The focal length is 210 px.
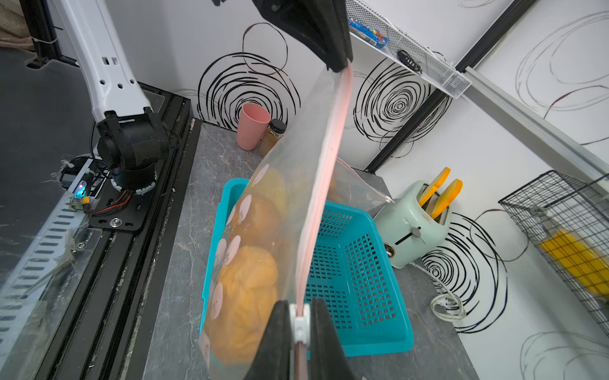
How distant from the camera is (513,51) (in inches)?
22.35

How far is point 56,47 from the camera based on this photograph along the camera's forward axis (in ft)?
1.604

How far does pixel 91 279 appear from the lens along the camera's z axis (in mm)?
304

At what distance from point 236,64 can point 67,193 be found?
450 millimetres

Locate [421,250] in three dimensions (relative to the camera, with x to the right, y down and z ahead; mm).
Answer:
(300, 140, 520)

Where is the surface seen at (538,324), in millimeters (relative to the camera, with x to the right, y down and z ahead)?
(515, 270, 456)

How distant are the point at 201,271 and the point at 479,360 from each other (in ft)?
2.239

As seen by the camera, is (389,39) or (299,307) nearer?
(299,307)

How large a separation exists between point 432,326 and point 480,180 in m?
0.395

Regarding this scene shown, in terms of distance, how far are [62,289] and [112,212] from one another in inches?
4.50

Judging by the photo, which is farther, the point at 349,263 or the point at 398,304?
the point at 349,263

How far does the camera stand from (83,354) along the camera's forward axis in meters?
0.261

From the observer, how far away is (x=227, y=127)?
27.79 inches

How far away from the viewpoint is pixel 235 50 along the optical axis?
0.556 meters

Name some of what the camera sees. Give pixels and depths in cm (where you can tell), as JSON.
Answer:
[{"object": "potatoes", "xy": [246, 296]}, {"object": "white zipper slider", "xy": [300, 323], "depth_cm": 8.1}, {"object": "pink cup", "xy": [252, 130], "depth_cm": 55.7}]

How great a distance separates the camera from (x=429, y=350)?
1.614ft

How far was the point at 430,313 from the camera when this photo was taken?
56.2 cm

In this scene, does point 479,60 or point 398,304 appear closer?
point 398,304
